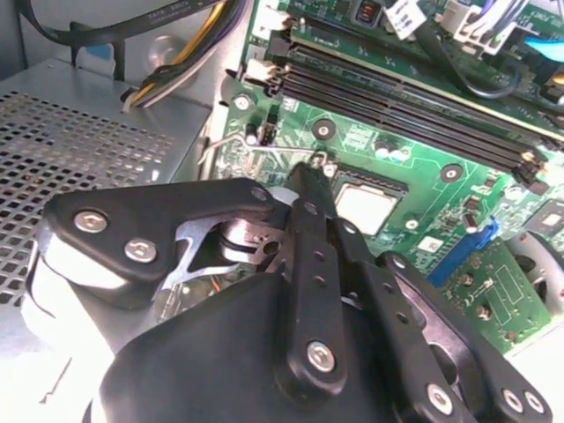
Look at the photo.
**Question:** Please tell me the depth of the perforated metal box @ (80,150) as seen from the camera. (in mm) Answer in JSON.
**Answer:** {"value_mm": 133}

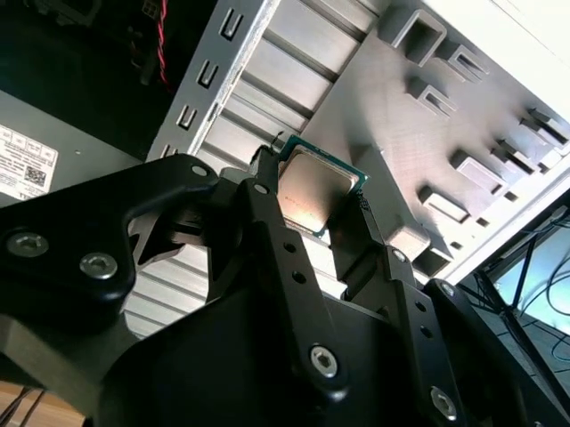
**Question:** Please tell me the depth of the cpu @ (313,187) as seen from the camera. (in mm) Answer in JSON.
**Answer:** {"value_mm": 148}

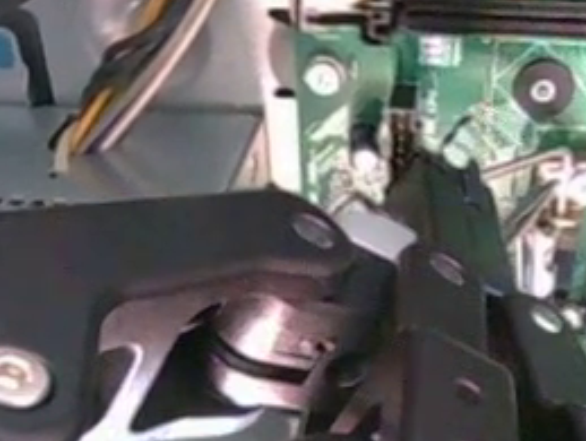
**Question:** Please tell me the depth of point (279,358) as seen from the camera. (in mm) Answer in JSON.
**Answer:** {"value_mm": 105}

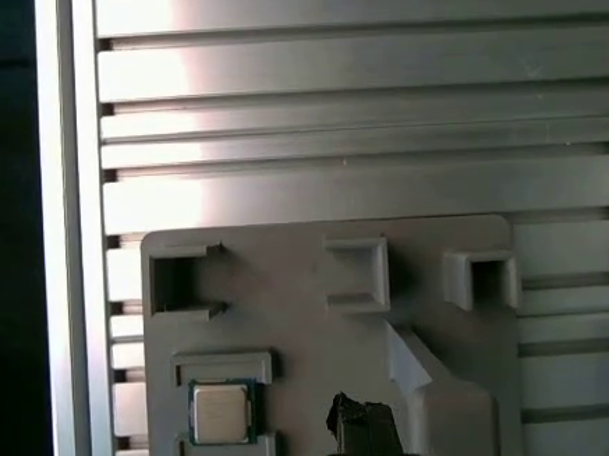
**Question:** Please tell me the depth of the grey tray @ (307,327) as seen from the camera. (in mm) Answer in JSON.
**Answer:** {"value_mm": 325}

